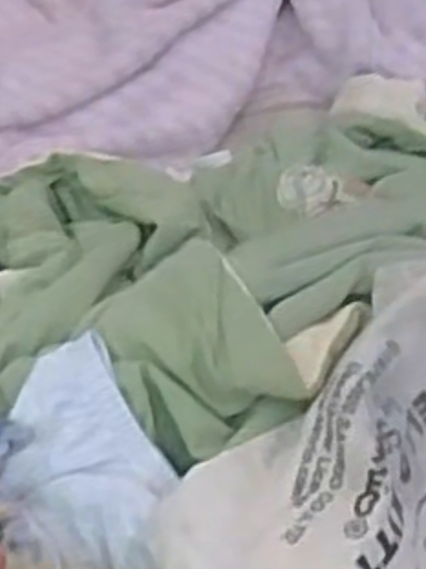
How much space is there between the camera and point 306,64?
3.880 feet

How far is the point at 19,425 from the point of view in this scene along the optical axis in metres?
0.672

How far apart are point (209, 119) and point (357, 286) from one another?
15.18 inches

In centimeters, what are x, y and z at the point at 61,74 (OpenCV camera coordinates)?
(-16.4, -22.6, 112.0)

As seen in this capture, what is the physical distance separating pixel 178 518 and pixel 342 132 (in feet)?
1.724

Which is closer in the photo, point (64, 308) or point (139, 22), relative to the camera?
point (64, 308)

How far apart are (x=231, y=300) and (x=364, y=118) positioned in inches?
14.92

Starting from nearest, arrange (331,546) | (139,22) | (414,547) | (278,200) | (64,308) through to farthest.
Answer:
(331,546) < (414,547) < (64,308) < (278,200) < (139,22)

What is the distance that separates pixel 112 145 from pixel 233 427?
407mm

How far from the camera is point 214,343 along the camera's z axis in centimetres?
72.5

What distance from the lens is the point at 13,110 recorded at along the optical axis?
1.083m

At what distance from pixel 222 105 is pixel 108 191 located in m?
0.224

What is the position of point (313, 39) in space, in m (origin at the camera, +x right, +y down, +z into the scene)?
(0.109, -0.269, 1.168)

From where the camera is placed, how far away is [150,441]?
2.325 feet

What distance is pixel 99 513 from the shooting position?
671 mm

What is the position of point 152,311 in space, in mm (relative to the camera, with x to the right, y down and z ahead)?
(-44, 20, 746)

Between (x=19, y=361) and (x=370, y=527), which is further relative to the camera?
(x=19, y=361)

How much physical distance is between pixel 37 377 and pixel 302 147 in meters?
0.426

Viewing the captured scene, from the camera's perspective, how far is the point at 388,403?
0.704 m

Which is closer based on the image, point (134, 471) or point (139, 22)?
point (134, 471)

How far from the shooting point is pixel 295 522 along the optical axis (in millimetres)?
646

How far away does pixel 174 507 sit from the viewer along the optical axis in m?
0.636

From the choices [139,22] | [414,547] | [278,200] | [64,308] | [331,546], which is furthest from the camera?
[139,22]
